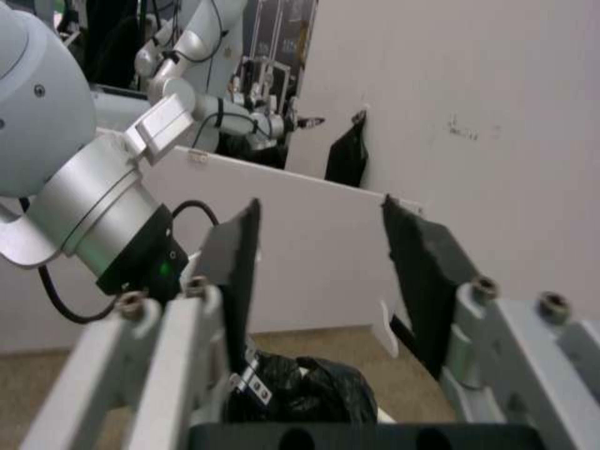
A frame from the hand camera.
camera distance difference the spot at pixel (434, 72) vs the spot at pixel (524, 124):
0.30 m
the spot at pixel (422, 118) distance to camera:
1.27 m
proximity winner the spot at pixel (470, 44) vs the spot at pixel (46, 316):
the spot at pixel (46, 316)
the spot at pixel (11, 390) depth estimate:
0.61 m
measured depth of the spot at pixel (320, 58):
2.01 m
